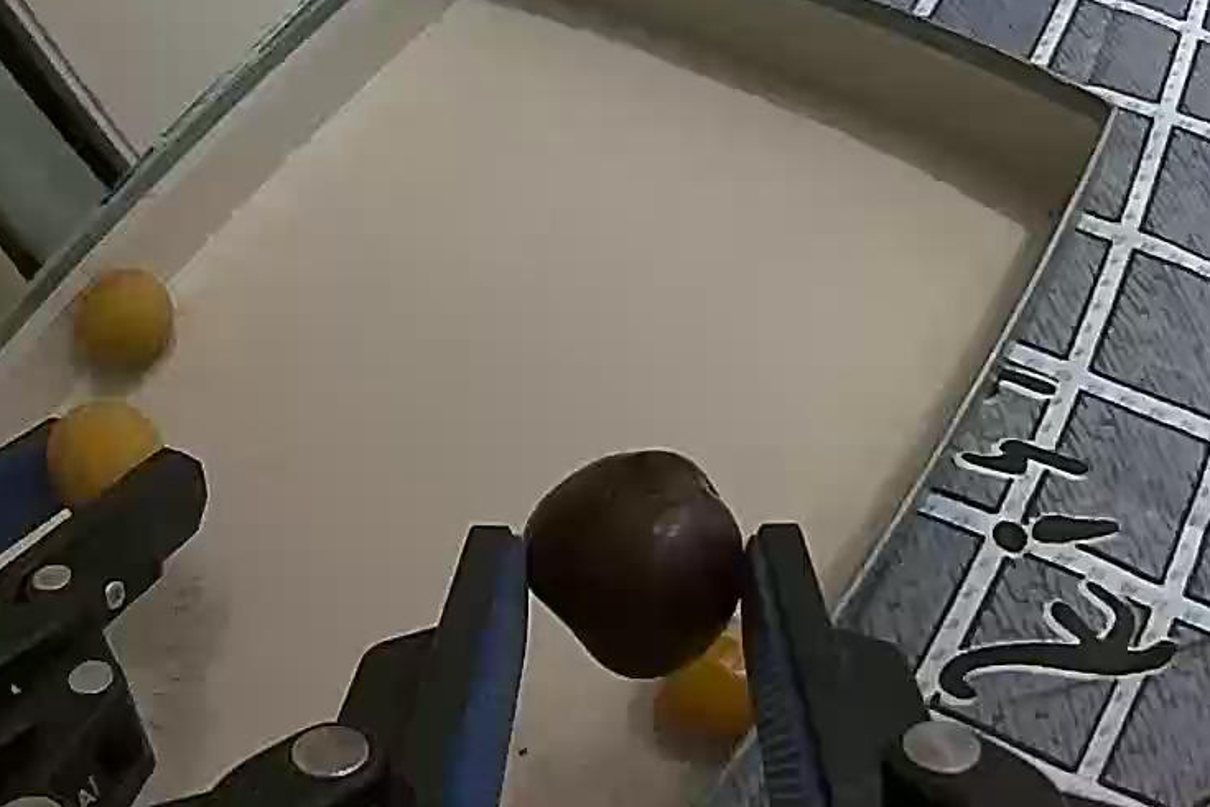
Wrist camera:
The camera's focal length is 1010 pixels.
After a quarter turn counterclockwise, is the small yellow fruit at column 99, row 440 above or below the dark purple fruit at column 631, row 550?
below
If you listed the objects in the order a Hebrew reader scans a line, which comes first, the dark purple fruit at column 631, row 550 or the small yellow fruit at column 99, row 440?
the dark purple fruit
